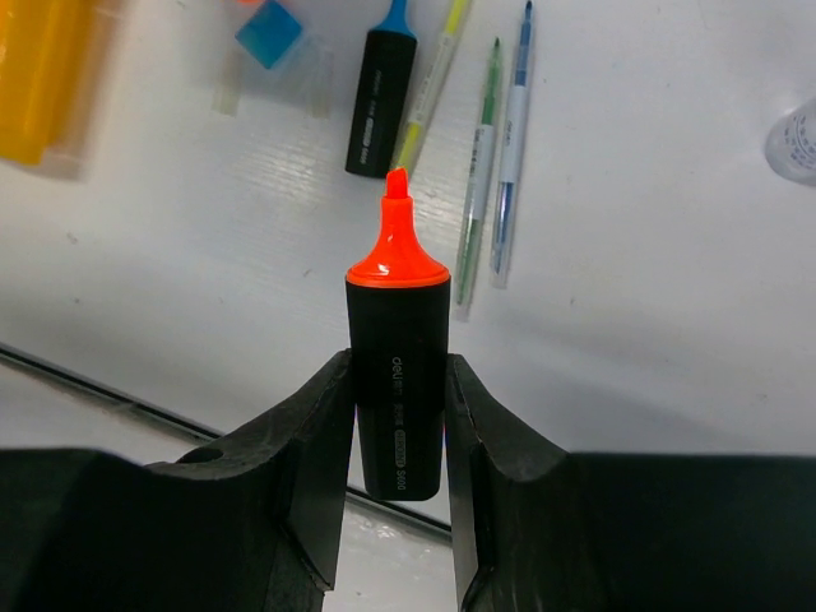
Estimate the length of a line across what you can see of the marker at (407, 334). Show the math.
Real span ≈ 2.6 cm
Endpoints: (351, 334), (448, 334)
Apparent span = 448 - 351 = 97 px
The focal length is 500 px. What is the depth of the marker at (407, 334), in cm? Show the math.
Distance from the camera = focal length * real span / apparent span = 500 * 2.6 / 97 = 13.4 cm
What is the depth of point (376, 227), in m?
0.275
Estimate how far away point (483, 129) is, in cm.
25.6
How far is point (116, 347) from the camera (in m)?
0.314
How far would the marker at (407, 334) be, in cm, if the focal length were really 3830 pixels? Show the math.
Distance from the camera = focal length * real span / apparent span = 3830 * 2.6 / 97 = 102.7 cm
